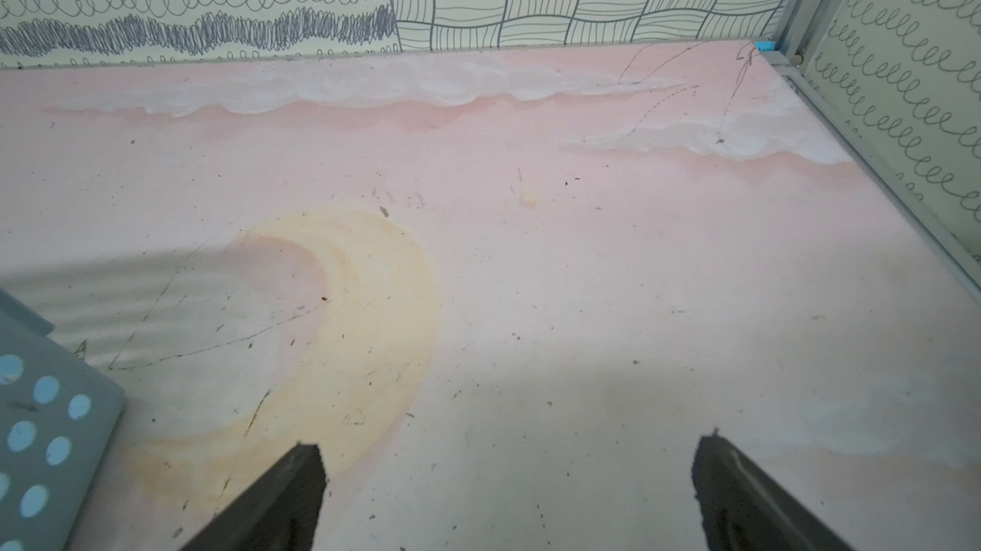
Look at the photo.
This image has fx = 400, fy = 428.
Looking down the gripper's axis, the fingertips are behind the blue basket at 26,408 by 3.2 cm.
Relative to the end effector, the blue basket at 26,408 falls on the left.
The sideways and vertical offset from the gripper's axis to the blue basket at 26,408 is 16.0 cm to the left and 2.1 cm down.
